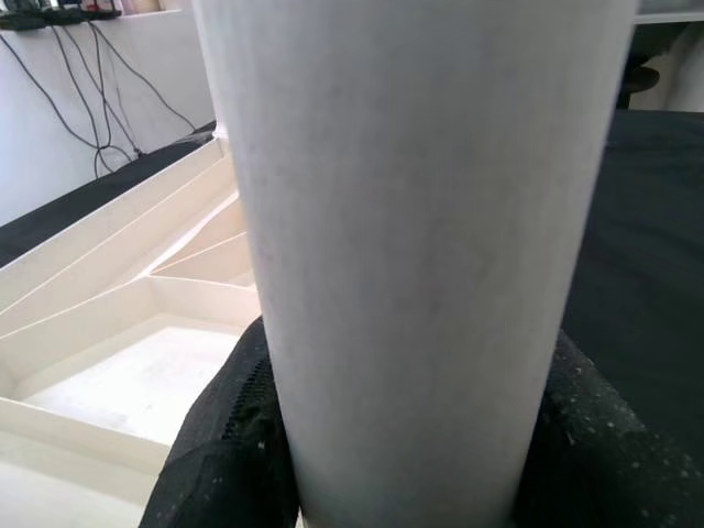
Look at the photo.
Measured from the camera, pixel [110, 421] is 22.1 cm away.
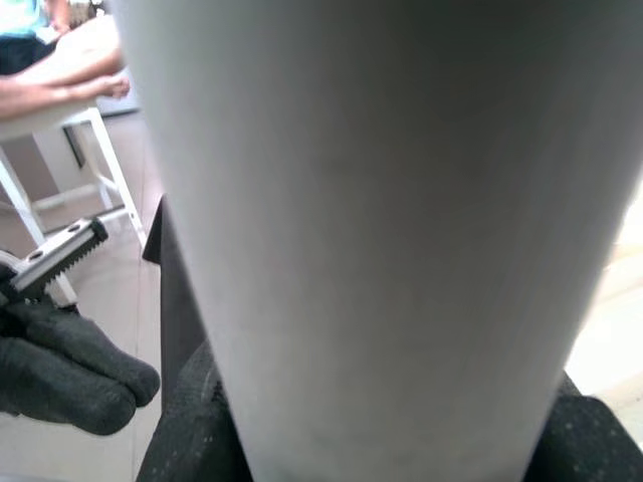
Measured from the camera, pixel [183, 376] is 6.6 cm away.
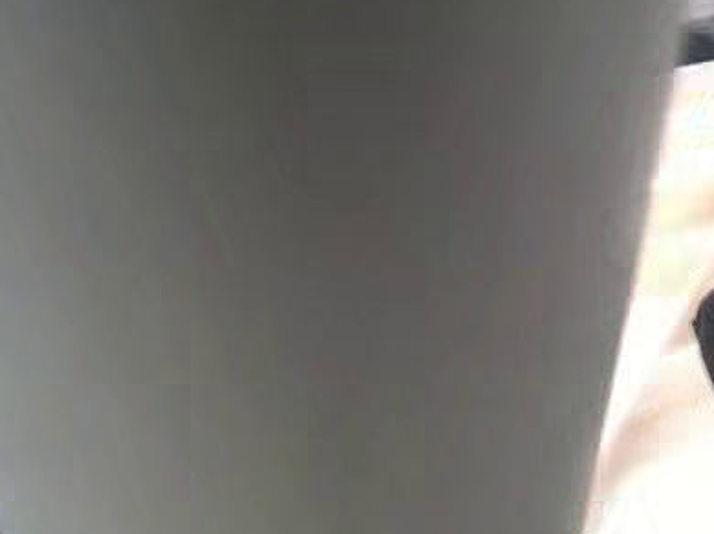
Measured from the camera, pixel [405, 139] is 4.1 cm away.
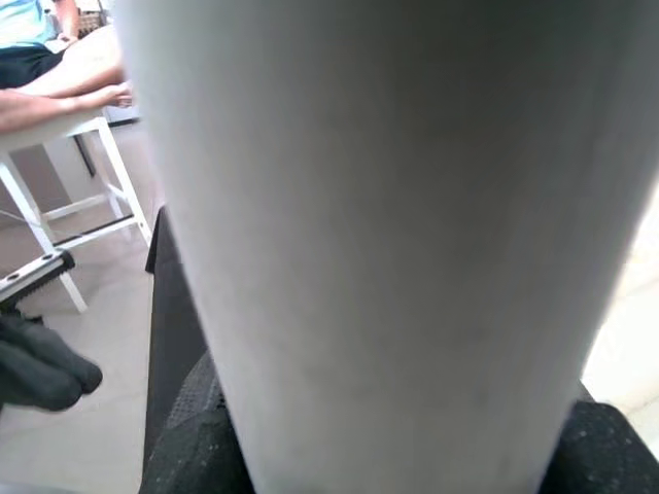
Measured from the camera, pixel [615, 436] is 6.2 cm away.
